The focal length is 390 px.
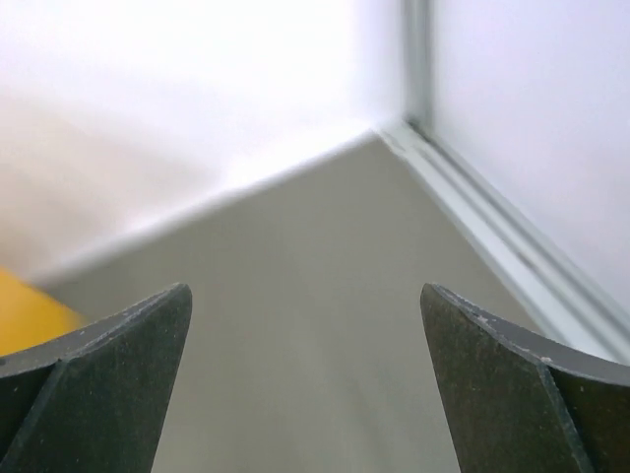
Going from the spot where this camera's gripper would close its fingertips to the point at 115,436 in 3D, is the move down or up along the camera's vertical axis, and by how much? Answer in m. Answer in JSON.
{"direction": "down", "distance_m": 0.027}

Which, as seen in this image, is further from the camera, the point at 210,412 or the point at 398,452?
the point at 210,412

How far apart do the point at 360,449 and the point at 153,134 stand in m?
0.42

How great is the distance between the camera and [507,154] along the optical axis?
1.456 ft

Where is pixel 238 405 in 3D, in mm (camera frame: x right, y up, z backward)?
(-76, -166, -384)

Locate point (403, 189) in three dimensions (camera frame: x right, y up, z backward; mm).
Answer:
(116, 66, -509)

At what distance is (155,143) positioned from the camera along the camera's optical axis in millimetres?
481

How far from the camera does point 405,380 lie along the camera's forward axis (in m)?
0.36

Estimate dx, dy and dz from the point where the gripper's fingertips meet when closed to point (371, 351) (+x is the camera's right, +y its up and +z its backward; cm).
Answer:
(6.0, -9.1, -23.6)

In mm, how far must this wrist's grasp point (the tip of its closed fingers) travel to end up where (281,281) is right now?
320

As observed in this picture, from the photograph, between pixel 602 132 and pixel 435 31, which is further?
pixel 435 31

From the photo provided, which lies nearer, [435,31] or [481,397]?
[481,397]

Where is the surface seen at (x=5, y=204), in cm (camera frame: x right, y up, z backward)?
(-38.0, 4.3, -46.7)

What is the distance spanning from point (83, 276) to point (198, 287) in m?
0.20

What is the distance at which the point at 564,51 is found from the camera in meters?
0.31

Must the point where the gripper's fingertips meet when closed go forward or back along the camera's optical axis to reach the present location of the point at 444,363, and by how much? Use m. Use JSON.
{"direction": "back", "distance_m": 0.024}

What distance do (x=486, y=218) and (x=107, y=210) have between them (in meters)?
0.49

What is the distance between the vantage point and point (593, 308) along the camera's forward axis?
0.36 m

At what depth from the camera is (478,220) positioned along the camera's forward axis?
1.476 ft

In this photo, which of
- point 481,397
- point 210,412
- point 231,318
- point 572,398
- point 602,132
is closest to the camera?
point 572,398

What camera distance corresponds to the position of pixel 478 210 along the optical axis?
1.505ft

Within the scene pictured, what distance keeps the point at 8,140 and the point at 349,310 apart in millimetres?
421

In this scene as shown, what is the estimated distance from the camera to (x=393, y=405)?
0.35 m

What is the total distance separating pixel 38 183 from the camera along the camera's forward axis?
465 mm

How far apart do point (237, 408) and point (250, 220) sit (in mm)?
254

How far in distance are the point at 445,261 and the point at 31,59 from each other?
47.5cm

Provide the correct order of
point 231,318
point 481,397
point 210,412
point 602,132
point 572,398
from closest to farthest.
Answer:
point 572,398, point 481,397, point 602,132, point 210,412, point 231,318
